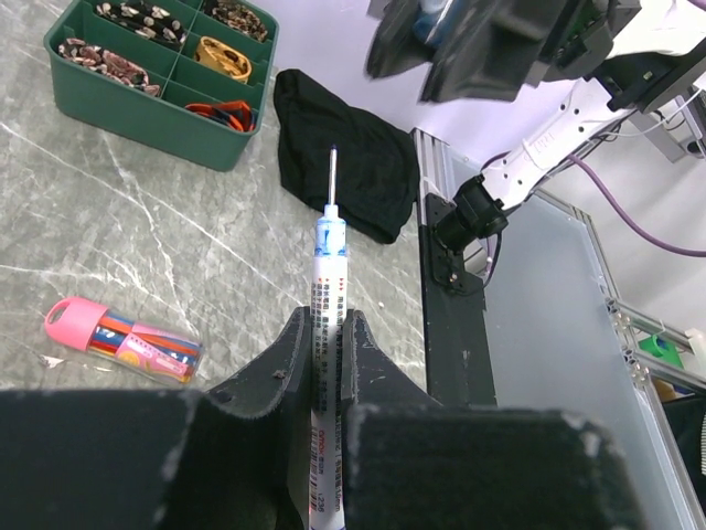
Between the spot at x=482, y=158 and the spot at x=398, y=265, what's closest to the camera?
The spot at x=398, y=265
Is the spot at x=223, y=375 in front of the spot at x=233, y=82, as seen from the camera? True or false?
True
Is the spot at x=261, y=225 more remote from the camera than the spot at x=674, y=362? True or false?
False
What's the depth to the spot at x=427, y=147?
896 millimeters
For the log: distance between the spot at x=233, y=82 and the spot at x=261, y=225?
202 millimeters
